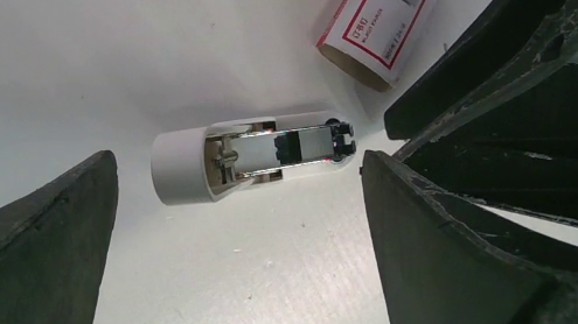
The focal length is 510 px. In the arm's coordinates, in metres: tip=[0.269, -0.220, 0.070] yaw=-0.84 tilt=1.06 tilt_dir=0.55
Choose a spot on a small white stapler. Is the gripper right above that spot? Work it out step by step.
Small white stapler: pixel (256, 160)
Spot straight below the gripper: (213, 167)
Offset right in the picture ≈ 0.020 m
Offset up in the picture ≈ 0.003 m
Picture right, in the arm's axes = (cos(yaw), sin(yaw)) = (cos(-0.84), sin(-0.84)) = (0.667, -0.745)
Picture up, in the arm's axes = (-sin(yaw), cos(yaw)) = (0.745, 0.667)
Move = offset right × picture right + offset up × picture up = 0.020 × (0.667, -0.745) + 0.003 × (0.745, 0.667) = (0.016, -0.013) m
Goal = tip + move = (0.269, -0.220) + (0.016, -0.013) = (0.285, -0.233) m
Distance to move = √(0.016² + (-0.013)²) = 0.021 m
Lined up (within 0.02 m)? 0.021 ≥ 0.02, so no
